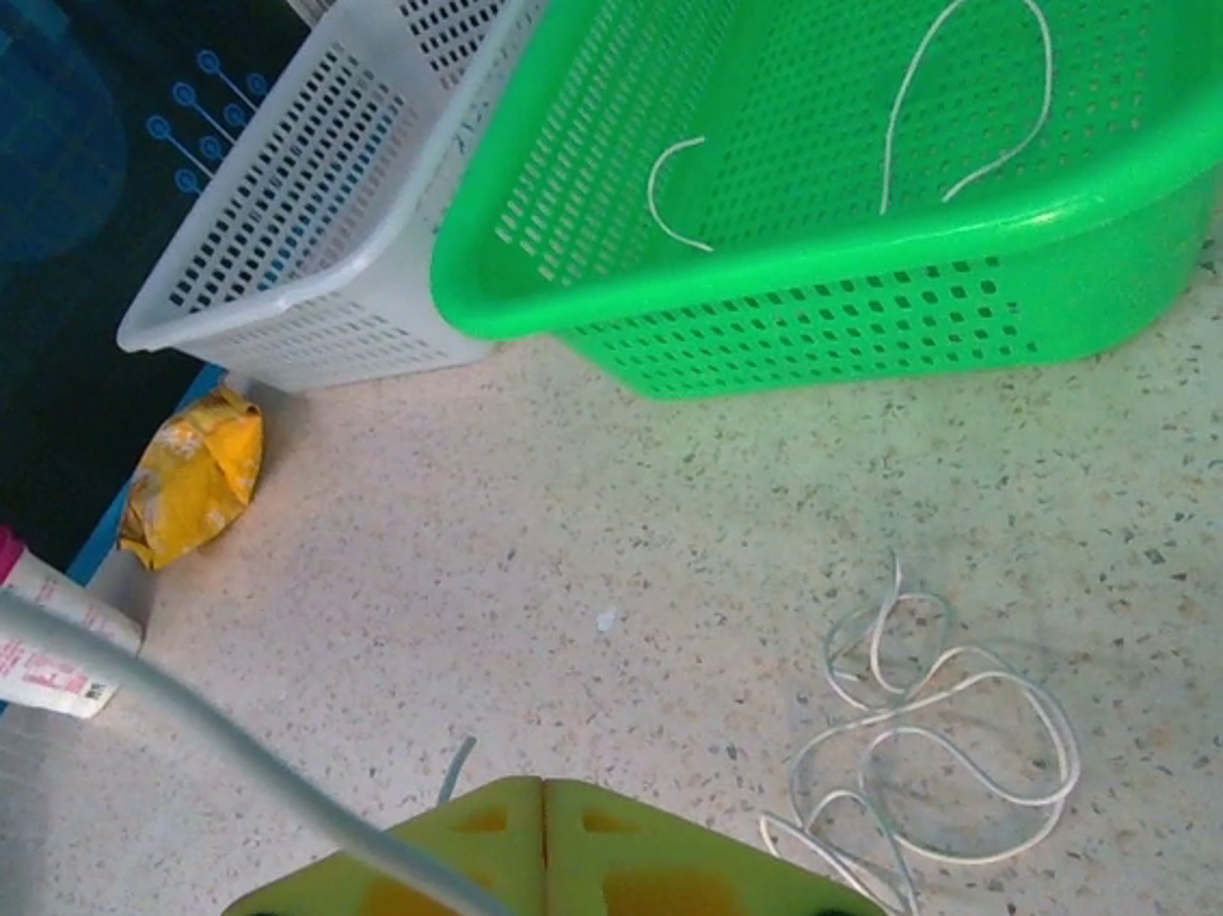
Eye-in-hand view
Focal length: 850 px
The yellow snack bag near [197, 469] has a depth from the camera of 50.0 cm.
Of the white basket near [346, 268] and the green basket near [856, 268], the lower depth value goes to the green basket.
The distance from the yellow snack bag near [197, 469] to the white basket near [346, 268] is 21.0 cm.
